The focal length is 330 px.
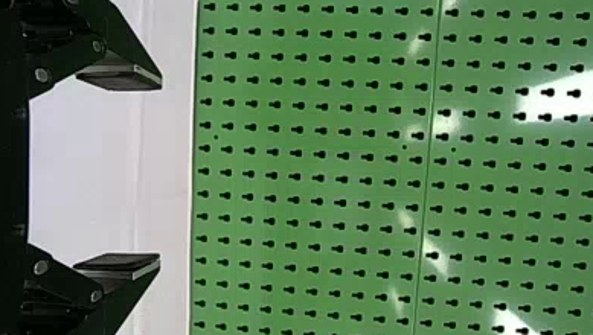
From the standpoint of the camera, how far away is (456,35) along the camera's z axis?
0.649 meters

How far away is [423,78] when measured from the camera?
66.0cm

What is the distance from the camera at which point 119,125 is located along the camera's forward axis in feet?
1.540

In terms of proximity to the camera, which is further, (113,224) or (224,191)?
(224,191)

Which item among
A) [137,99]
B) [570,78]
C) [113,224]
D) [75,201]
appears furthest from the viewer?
[570,78]

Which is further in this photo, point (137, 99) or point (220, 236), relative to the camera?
point (220, 236)

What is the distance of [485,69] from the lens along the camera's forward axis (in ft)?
2.120

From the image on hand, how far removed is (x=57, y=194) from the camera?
371 millimetres

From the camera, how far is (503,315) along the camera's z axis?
0.667m

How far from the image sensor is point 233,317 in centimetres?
72.8

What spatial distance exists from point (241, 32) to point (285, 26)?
3.69 inches

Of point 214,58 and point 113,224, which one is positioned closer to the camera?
point 113,224

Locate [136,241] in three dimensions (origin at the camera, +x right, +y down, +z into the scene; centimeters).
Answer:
(-25.4, 11.8, 52.5)

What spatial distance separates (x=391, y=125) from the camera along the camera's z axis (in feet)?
2.205

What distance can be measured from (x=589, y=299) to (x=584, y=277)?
0.045 m

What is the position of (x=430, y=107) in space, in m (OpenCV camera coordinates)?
(0.272, -0.122, 0.661)

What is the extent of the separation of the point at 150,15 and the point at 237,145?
28.6 centimetres

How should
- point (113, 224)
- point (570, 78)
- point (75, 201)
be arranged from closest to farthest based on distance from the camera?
1. point (75, 201)
2. point (113, 224)
3. point (570, 78)

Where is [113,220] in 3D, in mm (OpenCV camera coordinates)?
(-258, 74, 467)

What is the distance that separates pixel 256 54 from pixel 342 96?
0.201m

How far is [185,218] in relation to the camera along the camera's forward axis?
0.697m

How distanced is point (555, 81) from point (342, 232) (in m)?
0.522

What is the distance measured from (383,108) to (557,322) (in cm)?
56.9
